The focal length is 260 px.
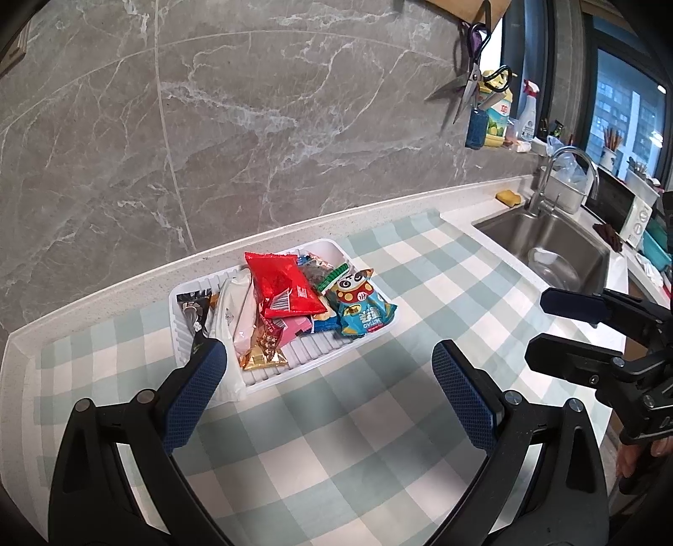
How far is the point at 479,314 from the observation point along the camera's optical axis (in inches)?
16.00

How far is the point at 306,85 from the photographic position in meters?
0.321

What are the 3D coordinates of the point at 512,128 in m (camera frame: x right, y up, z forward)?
(0.736, 0.572, 0.734)

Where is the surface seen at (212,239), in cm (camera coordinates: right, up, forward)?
(-19.7, 5.4, 40.4)

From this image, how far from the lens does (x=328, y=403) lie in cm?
29.3

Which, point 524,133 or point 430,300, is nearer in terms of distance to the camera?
point 430,300

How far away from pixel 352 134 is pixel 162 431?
478 millimetres

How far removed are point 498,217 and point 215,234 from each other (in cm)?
89.1

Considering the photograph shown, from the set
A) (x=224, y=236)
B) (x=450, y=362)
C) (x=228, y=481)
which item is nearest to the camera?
(x=450, y=362)

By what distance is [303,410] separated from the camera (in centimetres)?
28.4

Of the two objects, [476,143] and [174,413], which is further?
[476,143]

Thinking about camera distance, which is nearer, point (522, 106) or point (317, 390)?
point (317, 390)

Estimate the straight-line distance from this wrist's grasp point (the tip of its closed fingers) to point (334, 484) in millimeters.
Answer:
215

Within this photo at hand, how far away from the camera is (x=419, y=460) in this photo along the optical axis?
23.2 cm

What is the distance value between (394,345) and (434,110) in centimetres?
50.2

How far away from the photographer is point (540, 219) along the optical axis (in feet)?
3.011

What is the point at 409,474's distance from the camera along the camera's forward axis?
219mm

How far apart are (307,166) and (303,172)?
1.3 cm

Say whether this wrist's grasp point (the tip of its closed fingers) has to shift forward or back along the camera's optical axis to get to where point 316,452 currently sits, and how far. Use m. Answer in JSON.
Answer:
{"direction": "forward", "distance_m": 0.114}

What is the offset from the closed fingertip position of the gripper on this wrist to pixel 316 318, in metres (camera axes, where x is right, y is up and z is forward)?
(-0.018, -0.033, 0.239)

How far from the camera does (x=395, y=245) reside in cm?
55.5

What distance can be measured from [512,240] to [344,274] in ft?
3.296

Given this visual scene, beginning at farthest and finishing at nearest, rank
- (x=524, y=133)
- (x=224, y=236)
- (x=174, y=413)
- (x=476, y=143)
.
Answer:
(x=524, y=133) > (x=476, y=143) > (x=224, y=236) > (x=174, y=413)

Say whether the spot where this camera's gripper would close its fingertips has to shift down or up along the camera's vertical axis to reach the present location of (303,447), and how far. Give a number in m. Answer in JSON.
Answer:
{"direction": "down", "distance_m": 0.167}

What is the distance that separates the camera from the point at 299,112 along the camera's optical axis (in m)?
0.348

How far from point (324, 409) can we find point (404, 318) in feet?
0.637

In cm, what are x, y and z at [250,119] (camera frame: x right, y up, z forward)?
(-11.4, 21.8, 31.8)
